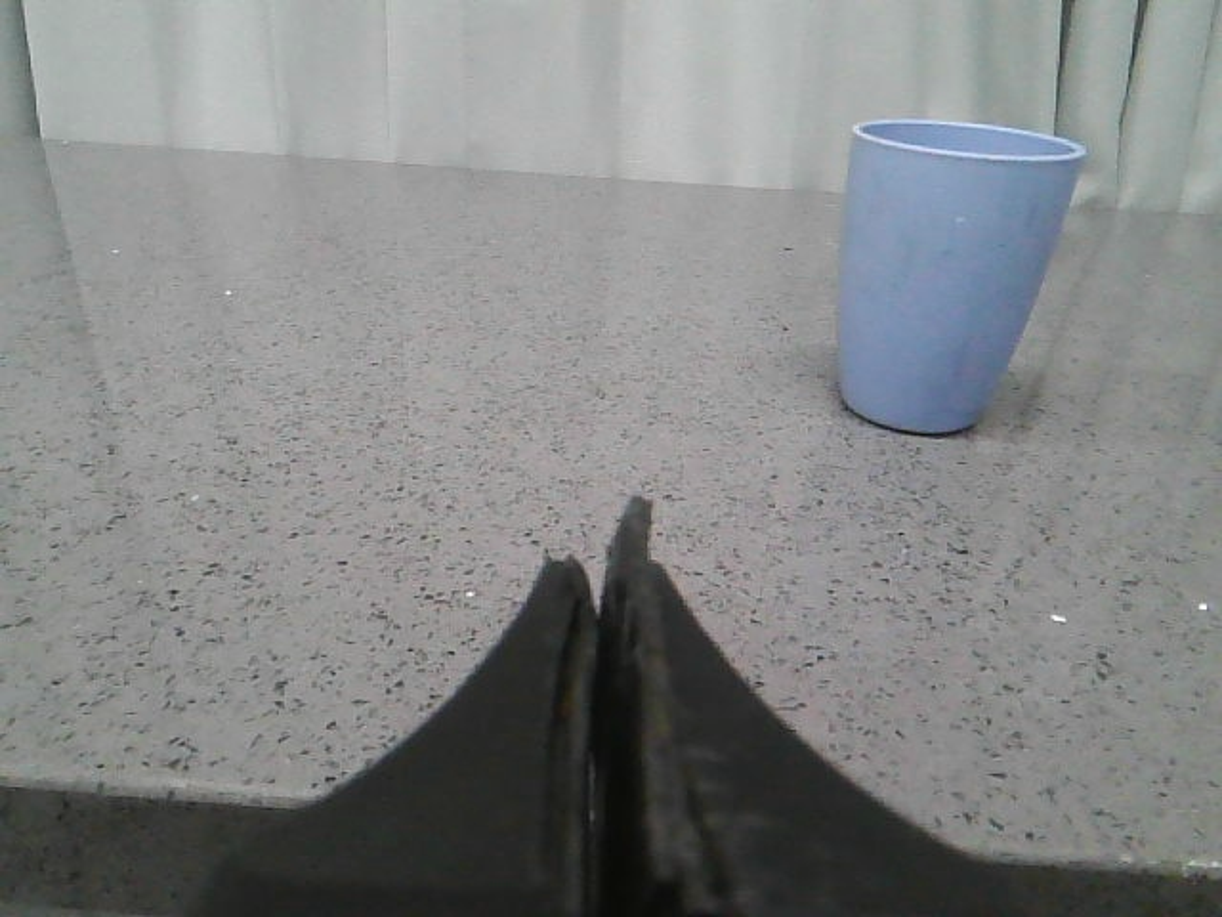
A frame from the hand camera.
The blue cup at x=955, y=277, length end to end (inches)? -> 4.8
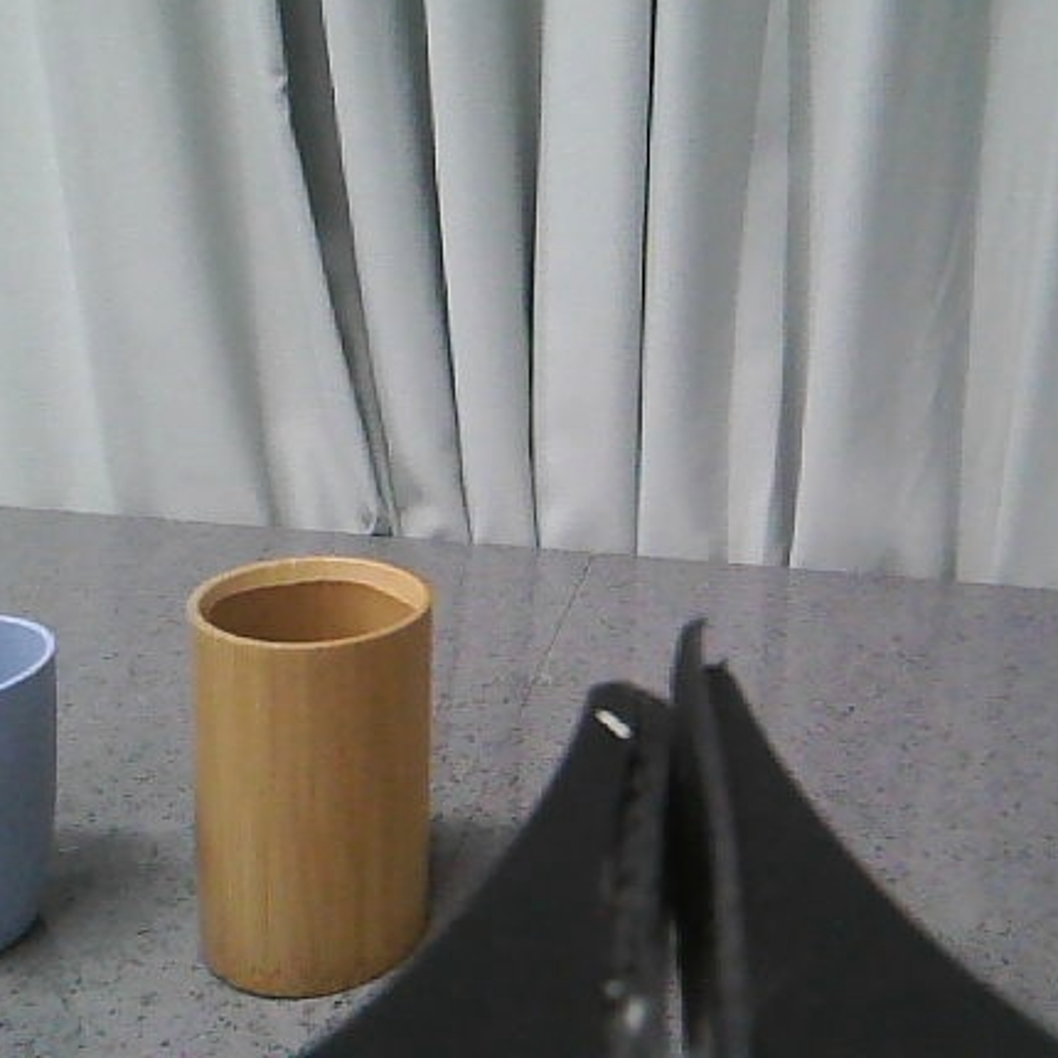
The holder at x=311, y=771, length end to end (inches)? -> 6.0
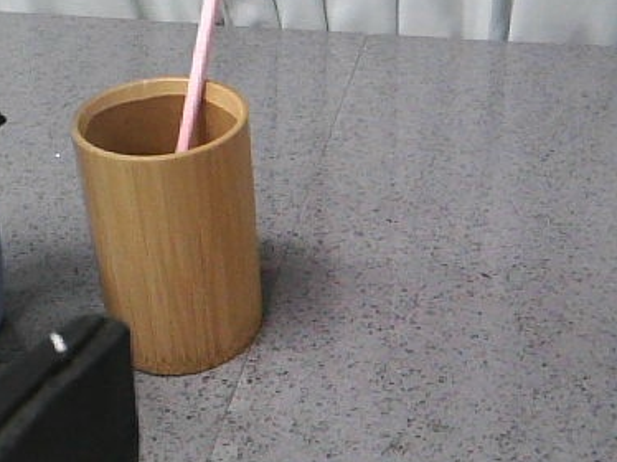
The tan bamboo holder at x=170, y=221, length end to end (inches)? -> 5.9
